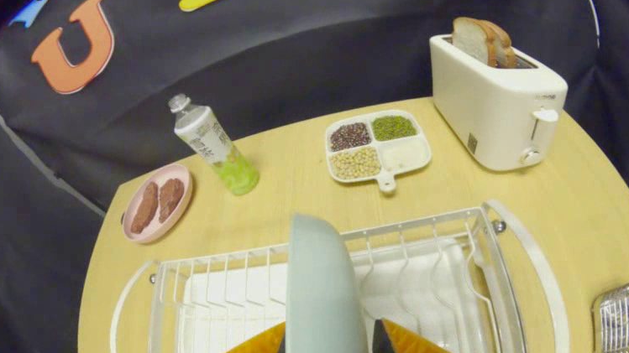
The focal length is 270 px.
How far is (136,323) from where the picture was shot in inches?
12.81

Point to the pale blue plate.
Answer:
[326,331]

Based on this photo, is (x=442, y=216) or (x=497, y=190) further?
(x=497, y=190)

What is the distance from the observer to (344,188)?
0.393 m

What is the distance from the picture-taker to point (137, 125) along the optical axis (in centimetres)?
56.4

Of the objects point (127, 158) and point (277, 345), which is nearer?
point (277, 345)

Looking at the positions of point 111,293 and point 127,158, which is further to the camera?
point 127,158

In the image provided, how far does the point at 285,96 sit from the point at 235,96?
0.109m

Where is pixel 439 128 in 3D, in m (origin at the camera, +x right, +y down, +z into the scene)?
(0.218, -0.106, 0.440)

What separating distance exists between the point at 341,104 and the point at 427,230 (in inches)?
15.83

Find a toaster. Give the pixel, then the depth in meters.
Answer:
(499, 106), 0.251 meters

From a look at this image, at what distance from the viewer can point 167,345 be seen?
275 mm

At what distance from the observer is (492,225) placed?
0.214 m

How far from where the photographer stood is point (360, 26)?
1.483 feet

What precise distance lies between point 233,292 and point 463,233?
11.85 inches

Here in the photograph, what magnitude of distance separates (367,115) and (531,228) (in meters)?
0.364

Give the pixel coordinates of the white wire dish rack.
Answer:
[208, 298]

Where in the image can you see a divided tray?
(379,149)

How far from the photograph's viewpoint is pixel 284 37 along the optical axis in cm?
46.8

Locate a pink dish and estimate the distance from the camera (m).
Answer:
[157,203], 0.514 m

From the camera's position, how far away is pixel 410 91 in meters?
0.562

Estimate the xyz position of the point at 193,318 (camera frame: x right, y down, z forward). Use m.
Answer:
(-0.174, 0.214, 0.296)
